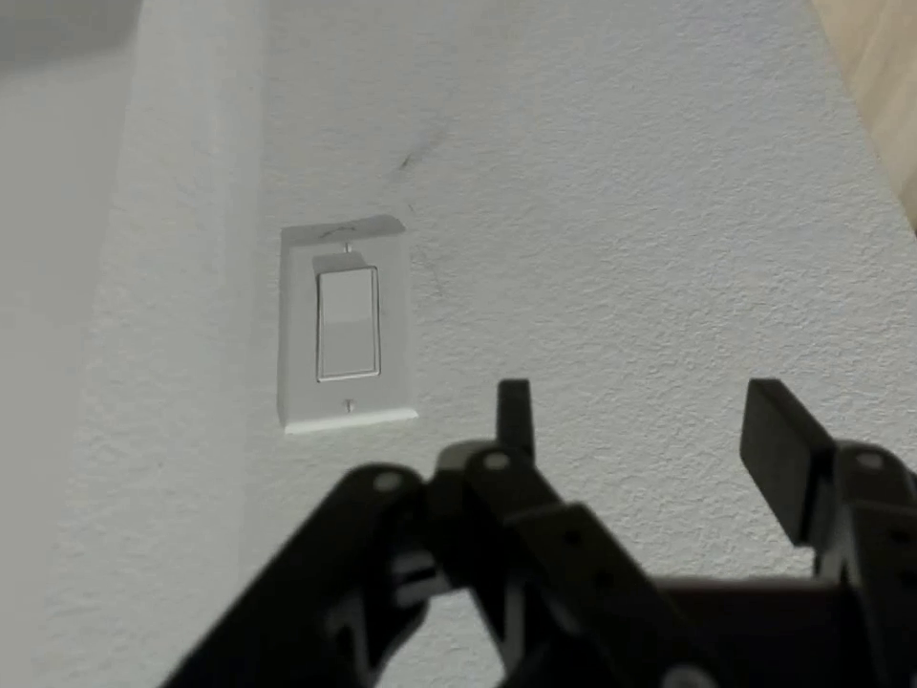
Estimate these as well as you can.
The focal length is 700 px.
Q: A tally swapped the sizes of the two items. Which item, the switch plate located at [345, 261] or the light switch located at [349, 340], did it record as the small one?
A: the switch plate
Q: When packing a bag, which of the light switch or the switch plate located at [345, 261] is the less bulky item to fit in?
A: the light switch
